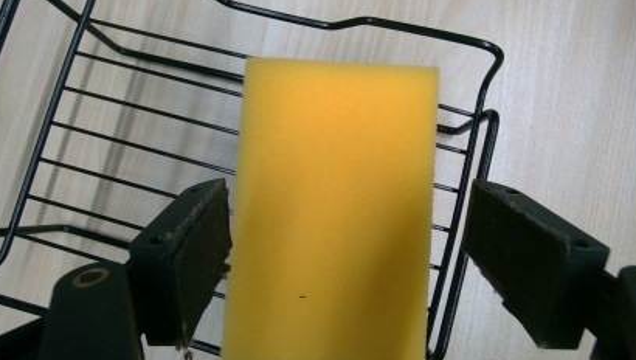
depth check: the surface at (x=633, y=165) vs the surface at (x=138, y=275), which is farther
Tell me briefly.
The surface at (x=633, y=165), I'd say.

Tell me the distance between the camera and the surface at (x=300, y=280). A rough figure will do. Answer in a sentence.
The surface at (x=300, y=280) sits about 0.11 m away.

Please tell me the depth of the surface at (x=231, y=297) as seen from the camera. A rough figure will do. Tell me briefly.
0.12 m.

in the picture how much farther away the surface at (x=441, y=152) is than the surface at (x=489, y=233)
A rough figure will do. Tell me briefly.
by 0.10 m

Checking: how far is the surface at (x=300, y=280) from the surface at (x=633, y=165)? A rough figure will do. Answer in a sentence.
They're about 0.19 m apart.

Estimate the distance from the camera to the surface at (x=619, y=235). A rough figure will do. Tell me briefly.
Around 0.18 m.

